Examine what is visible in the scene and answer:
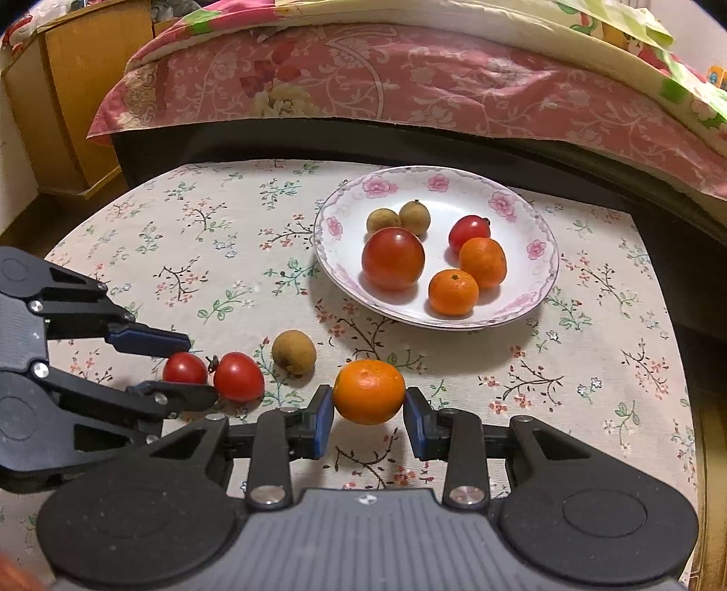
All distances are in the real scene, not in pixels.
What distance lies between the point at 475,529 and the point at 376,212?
0.24 meters

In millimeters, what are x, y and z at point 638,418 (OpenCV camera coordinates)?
(190, 72, 173)

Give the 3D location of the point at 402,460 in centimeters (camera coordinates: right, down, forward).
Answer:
(2.0, 8.0, 17.4)

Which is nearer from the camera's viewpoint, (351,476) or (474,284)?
(351,476)

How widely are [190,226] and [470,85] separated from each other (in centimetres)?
31.1

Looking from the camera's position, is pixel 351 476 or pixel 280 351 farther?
pixel 280 351

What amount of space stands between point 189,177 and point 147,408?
13.56 inches

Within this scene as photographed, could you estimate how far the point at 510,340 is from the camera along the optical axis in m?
0.22

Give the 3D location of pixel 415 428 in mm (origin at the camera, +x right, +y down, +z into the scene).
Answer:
(16, 37, 106)

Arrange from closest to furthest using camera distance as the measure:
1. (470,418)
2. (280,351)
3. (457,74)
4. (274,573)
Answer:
(274,573) < (470,418) < (280,351) < (457,74)

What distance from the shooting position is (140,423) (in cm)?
12.0

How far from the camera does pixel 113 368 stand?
204 mm

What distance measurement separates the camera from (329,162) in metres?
0.35

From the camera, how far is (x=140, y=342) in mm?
164

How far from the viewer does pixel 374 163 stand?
1.170ft

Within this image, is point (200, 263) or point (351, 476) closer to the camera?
point (351, 476)

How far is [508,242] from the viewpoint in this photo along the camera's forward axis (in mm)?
260

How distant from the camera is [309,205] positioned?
314 mm

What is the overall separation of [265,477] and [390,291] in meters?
0.18

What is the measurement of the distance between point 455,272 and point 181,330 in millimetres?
199

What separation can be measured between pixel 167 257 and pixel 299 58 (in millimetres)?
258

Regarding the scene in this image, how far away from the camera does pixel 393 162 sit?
34.9 centimetres

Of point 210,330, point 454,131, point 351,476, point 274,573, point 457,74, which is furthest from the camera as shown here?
point 454,131
